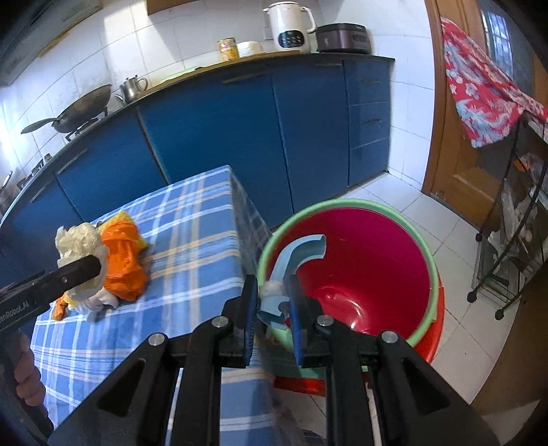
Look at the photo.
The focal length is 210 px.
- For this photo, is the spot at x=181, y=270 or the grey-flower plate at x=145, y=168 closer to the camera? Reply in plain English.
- I don't see the grey-flower plate anywhere in the frame.
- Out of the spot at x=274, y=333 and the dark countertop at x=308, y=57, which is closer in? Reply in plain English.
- Should be the spot at x=274, y=333.
